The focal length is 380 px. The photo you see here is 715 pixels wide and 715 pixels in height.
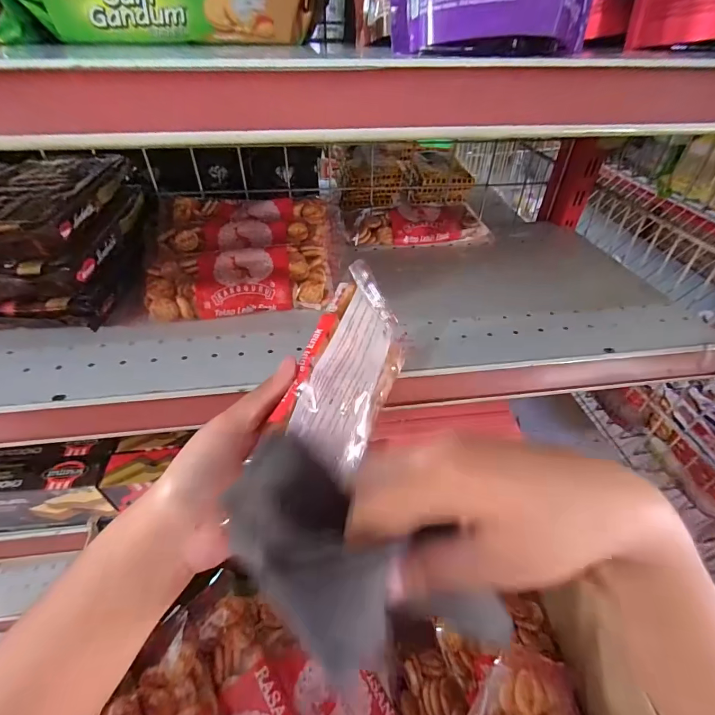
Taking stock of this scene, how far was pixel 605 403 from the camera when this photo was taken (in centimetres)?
57.8

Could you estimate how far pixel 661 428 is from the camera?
48.4 cm

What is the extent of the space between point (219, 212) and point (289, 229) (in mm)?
90

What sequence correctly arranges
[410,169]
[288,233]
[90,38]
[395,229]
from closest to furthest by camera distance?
[90,38] → [288,233] → [395,229] → [410,169]

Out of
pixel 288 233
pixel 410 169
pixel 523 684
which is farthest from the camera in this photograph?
pixel 410 169

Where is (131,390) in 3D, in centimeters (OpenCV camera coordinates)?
(-17.7, 2.6, 29.9)

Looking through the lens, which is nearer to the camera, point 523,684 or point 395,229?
point 523,684

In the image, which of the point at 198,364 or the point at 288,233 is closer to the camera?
the point at 198,364

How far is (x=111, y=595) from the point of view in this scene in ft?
0.613

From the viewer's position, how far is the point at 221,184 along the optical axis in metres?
0.552

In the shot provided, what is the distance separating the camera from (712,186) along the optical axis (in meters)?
0.387

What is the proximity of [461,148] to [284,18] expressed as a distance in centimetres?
69.8

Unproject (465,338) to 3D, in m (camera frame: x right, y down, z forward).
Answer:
(0.099, -0.018, 0.351)

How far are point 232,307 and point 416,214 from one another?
28.8cm

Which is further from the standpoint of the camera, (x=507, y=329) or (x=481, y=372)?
(x=507, y=329)

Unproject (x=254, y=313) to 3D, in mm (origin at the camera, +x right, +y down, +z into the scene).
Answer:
(-100, -43, 369)

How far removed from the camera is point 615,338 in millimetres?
347

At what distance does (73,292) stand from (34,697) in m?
0.275

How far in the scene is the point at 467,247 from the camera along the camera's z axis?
49.9 centimetres

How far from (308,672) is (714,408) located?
54.1 cm

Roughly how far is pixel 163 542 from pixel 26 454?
306 millimetres

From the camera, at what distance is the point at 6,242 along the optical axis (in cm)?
29.6

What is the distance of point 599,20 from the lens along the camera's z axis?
0.293 metres
